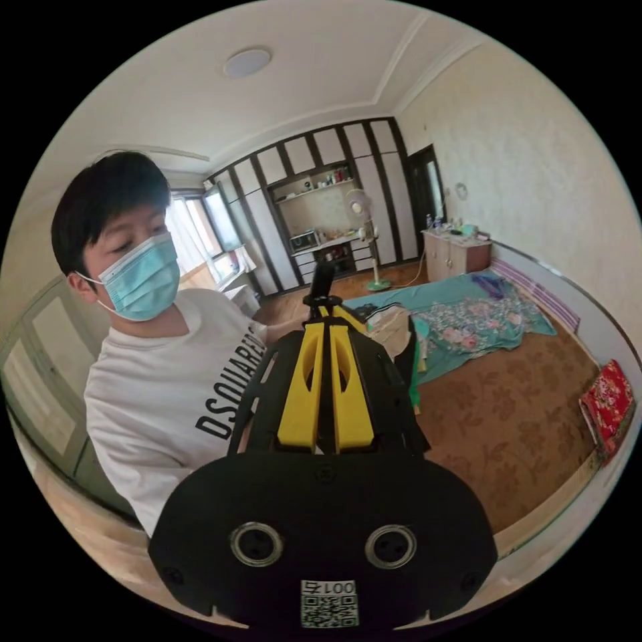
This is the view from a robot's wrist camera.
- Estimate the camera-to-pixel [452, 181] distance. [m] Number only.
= 3.29
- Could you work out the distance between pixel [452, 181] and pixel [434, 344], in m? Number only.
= 4.54
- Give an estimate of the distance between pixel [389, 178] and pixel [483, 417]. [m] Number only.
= 7.09
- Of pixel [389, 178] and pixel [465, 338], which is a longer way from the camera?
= pixel [389, 178]
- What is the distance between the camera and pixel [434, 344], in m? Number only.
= 2.10
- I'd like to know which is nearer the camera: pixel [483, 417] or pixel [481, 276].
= pixel [483, 417]
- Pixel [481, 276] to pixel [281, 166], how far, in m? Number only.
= 6.59
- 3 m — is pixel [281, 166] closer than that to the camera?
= no
